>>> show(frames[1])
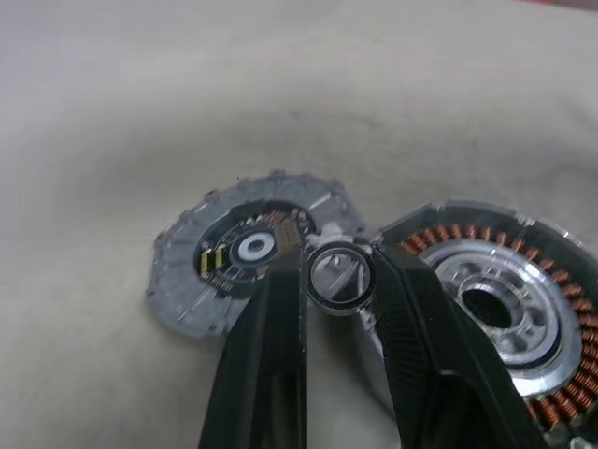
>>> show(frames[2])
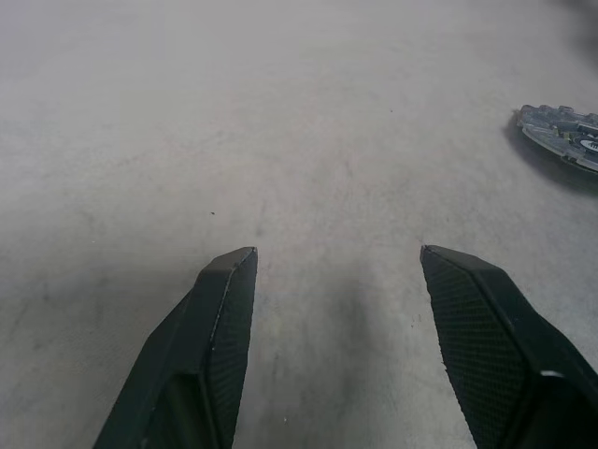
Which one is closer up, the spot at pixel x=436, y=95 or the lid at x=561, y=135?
That's the lid at x=561, y=135.
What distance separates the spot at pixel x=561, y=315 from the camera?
6 in.
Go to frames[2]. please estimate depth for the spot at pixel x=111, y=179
About 6 in from the camera.
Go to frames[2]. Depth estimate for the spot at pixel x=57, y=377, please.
The spot at pixel x=57, y=377 sits about 4 in away.
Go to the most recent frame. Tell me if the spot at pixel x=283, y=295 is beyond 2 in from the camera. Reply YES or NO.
YES.
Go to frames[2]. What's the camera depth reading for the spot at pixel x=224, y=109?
The depth is 7 in.
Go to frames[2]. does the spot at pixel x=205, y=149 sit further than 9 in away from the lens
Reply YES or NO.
NO.
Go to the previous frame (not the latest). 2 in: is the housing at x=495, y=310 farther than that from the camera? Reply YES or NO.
YES.
